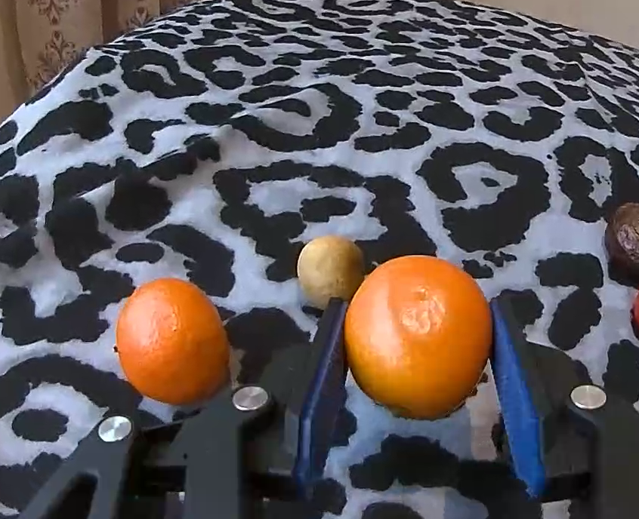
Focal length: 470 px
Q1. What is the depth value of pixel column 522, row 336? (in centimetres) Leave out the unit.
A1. 9.3

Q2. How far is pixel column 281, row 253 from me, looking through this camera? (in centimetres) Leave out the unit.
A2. 19.1

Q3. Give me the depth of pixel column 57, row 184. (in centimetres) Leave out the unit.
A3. 19.6

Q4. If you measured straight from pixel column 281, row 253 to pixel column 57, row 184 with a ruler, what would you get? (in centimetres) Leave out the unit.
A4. 11.5

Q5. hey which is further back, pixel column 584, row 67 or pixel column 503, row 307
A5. pixel column 584, row 67

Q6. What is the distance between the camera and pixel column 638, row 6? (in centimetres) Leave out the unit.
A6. 81.0

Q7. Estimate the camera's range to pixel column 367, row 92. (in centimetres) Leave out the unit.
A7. 27.1

